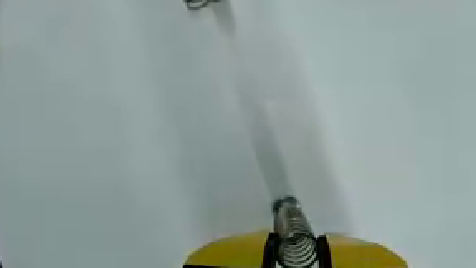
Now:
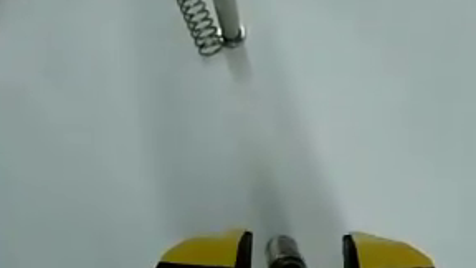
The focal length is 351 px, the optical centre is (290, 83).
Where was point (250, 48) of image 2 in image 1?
[234, 1]
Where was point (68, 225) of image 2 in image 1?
[69, 174]
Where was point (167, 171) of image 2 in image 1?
[159, 116]
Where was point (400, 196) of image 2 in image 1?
[378, 138]
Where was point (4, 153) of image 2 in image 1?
[10, 112]
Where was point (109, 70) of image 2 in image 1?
[107, 29]
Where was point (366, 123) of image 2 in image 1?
[343, 68]
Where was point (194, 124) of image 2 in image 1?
[183, 73]
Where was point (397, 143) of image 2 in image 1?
[373, 87]
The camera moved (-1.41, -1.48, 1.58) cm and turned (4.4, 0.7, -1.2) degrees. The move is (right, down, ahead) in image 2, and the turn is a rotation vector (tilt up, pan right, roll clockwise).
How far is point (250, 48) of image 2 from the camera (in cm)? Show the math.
In image 1: (234, 1)
Lens distortion: small
Without the rotation = (234, 1) rotated by (-4.4, -0.7, 1.2) degrees = (232, 28)
Shift in y = 28 − 48 = -20 px
Pixels from centre = 28 − 83 = -55 px
Depth = (focal length × move down − pixels from centre × move ahead) / shift = (351 × (-1.48) − (-55) × 1.58) / (-20) = (-519.48 − (-86.9)) / (-20) = -432.58 / (-20) = 21.6 cm
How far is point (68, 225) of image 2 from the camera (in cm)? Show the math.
In image 1: (69, 174)
Lens distortion: too large to triangulate
Estimated depth ≈ 16.5 cm
